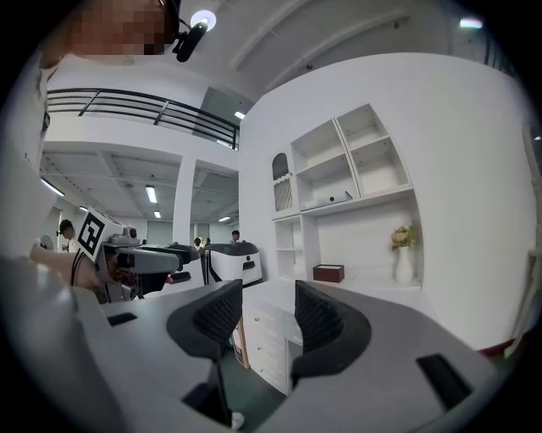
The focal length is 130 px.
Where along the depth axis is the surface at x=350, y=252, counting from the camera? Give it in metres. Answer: 0.834 metres
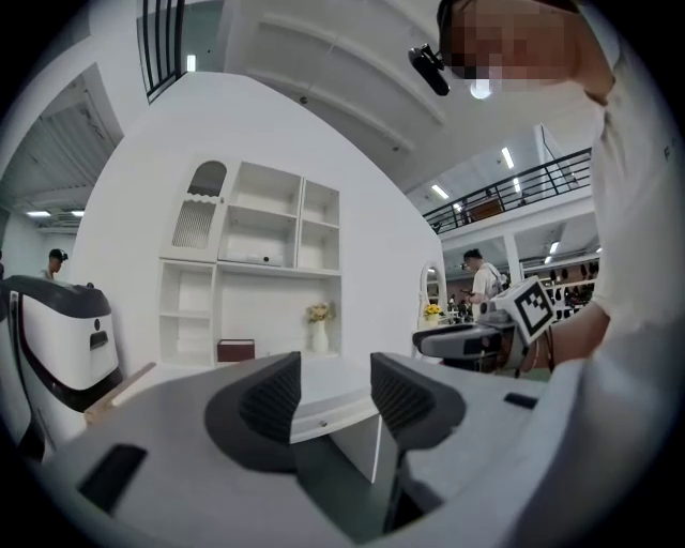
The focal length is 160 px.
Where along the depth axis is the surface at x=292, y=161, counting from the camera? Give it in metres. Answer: 1.196 metres
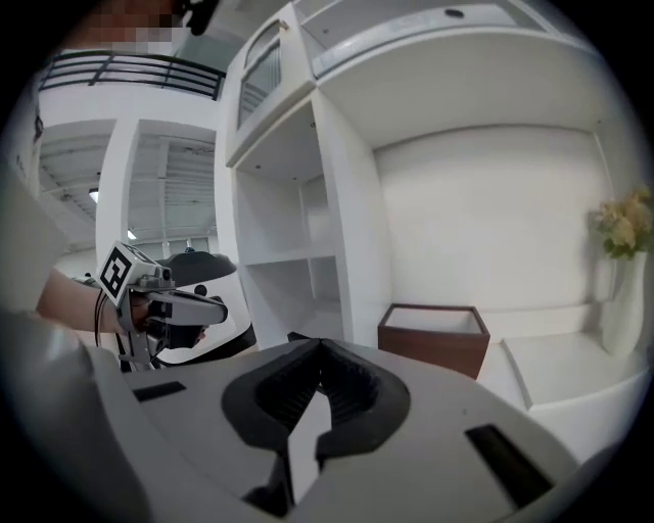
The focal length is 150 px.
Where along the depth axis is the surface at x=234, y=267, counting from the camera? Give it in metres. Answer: 0.709 metres
